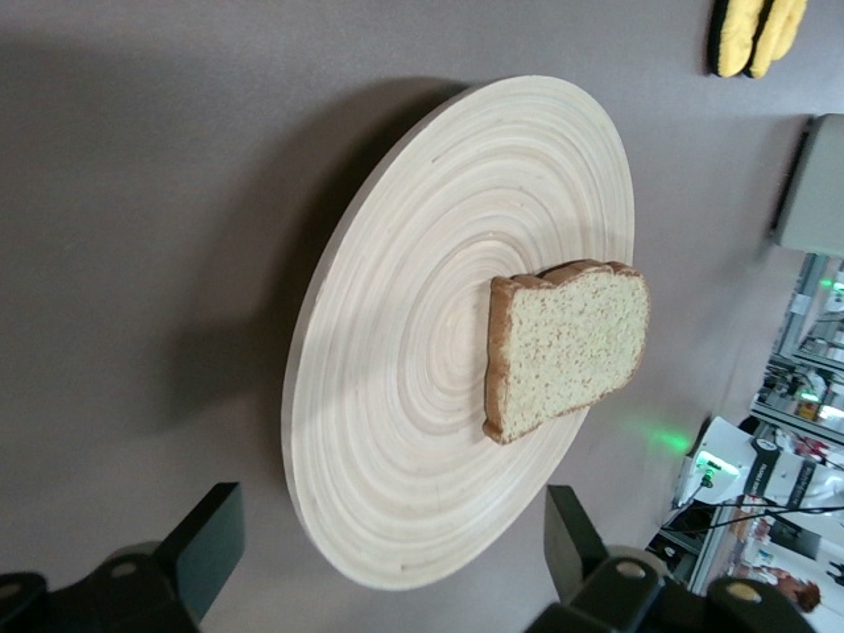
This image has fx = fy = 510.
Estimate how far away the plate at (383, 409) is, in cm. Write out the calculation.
Actual size ~ 27.3 cm
Edge pixels: (376, 589), (527, 76)
Size in the image = sqrt((527 - 376)**2 + (589 - 76)**2) = 535 px
Depth = focal length * actual size / size in the image = 510 * 27.3 / 535 = 26.0 cm
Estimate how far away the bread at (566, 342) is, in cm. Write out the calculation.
Actual size ~ 11.3 cm
Edge pixels: (562, 415), (571, 261)
Size in the image = sqrt((571 - 562)**2 + (415 - 261)**2) = 154 px
Depth = focal length * actual size / size in the image = 510 * 11.3 / 154 = 37.4 cm
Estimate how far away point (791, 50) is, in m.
0.70
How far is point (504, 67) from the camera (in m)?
0.29
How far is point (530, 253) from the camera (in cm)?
33.8
